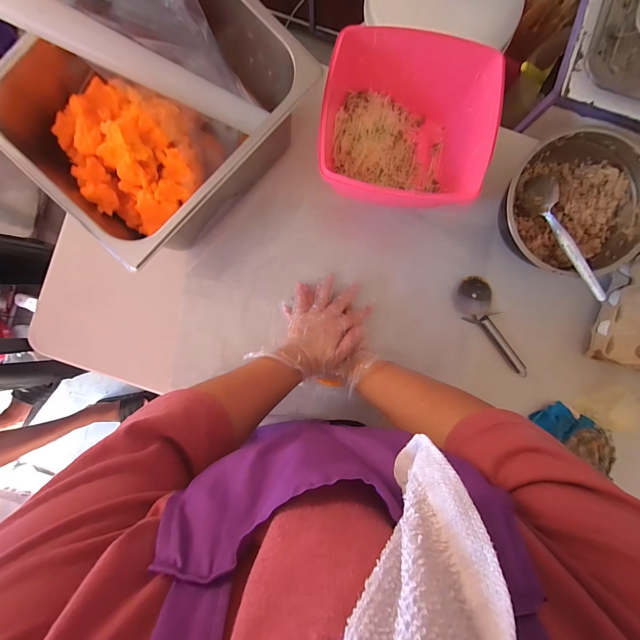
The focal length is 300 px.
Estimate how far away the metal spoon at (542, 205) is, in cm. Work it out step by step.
Opposite edges: (544, 174), (599, 302)
True size across the view ≈ 19.4 cm
Apparent size = √((599 − 544)² + (302 − 174)²) = 139 px
Distance from the camera = focal length × true size / apparent size = 300 × 19.4 / 139 = 41.9 cm
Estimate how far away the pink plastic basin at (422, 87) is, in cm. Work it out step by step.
Opposite edges: (320, 117), (500, 115)
True size across the view ≈ 25.5 cm
Apparent size = √((500 − 320)² + (117 − 115)²) = 180 px
Distance from the camera = focal length × true size / apparent size = 300 × 25.5 / 180 = 42.5 cm
